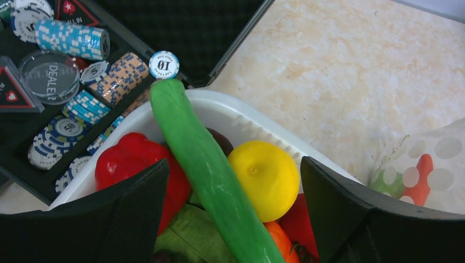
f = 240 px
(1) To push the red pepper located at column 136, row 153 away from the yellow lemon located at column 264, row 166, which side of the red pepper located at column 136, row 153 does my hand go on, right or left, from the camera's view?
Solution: right
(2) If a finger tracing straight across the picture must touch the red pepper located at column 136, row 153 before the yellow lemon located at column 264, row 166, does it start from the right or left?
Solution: left
